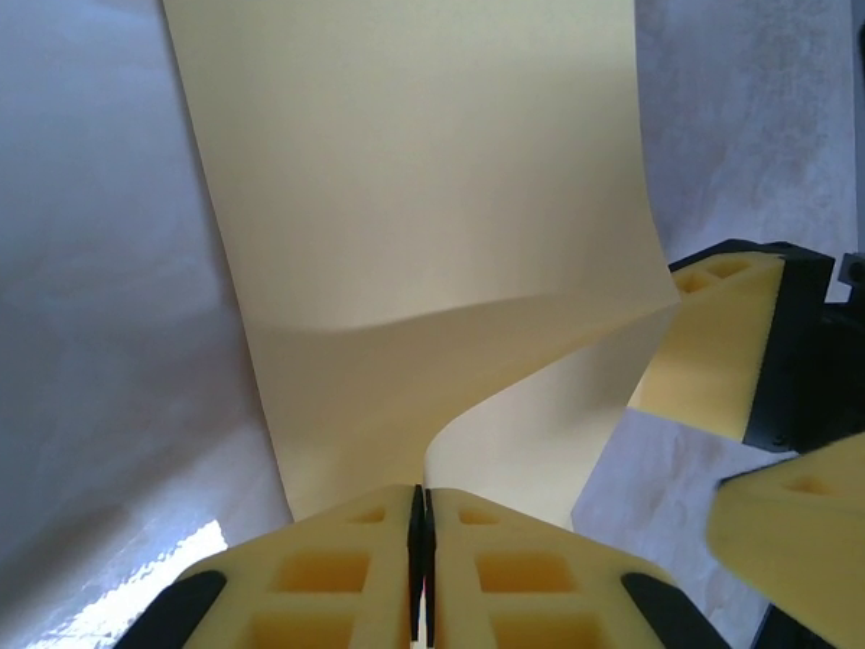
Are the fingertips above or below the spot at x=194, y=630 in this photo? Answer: above
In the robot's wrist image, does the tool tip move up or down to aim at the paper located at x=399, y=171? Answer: up
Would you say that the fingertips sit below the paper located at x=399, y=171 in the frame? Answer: yes
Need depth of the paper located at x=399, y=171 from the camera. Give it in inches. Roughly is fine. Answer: 5
